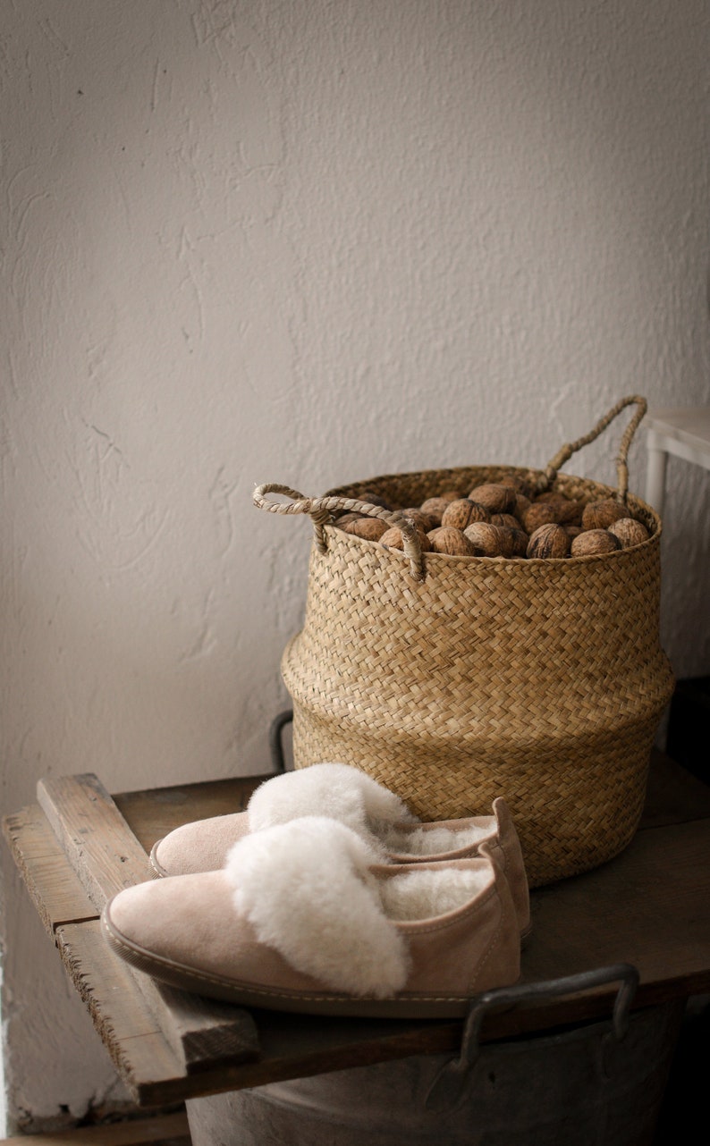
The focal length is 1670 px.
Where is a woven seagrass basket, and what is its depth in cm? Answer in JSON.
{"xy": [484, 665], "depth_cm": 109.1}
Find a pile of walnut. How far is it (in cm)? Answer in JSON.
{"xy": [505, 524], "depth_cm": 117.3}
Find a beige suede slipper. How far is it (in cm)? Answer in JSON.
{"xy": [325, 926], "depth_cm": 95.9}
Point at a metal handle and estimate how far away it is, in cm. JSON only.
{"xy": [510, 997], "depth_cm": 98.2}
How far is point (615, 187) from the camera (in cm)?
134.4
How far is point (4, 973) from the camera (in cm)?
134.8
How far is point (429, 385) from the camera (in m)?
1.35
